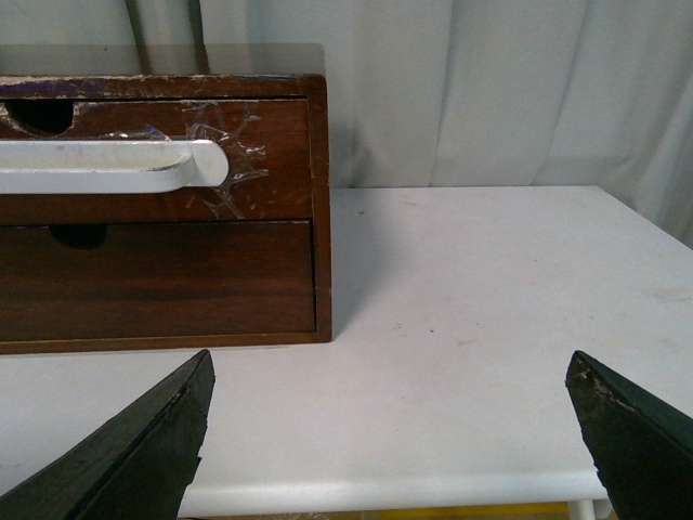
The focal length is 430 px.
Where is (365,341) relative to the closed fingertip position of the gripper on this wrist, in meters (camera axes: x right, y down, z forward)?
(0.008, 0.043, 0.268)

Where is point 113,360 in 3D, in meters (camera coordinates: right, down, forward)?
(-0.190, 0.077, 0.348)

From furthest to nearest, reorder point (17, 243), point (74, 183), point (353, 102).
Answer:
point (353, 102), point (17, 243), point (74, 183)

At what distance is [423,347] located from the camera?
36.4 centimetres

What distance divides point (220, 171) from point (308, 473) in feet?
0.65

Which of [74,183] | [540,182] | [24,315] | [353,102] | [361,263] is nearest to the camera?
[74,183]

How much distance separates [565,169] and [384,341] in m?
0.45

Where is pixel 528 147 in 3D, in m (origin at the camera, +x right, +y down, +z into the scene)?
(0.263, -0.169, 0.619)

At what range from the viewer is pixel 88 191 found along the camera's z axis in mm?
246

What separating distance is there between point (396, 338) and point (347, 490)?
141 millimetres

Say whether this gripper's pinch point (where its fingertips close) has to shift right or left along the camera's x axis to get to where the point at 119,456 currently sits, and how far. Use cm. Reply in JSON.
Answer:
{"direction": "left", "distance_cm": 4.4}

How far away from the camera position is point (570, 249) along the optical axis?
506 mm

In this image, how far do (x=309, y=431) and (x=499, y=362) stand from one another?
163 mm

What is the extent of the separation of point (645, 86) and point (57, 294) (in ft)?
2.35

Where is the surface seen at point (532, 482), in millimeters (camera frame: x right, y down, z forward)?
(114, 134, 262)

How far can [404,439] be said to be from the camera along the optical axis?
0.946 feet

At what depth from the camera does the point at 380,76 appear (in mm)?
553

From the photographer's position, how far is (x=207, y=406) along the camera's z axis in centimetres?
9.8

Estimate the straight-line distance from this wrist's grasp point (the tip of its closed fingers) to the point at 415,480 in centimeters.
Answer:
20.0

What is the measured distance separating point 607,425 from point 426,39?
543mm

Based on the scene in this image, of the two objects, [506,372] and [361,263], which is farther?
[361,263]

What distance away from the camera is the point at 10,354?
1.164 ft

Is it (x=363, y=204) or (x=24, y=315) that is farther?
(x=363, y=204)

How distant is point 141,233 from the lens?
301 millimetres

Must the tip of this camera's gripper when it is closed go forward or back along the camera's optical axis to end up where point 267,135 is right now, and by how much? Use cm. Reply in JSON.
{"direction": "forward", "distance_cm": 17.0}

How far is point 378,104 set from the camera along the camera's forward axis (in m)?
0.57

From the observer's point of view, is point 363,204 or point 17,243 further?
point 363,204
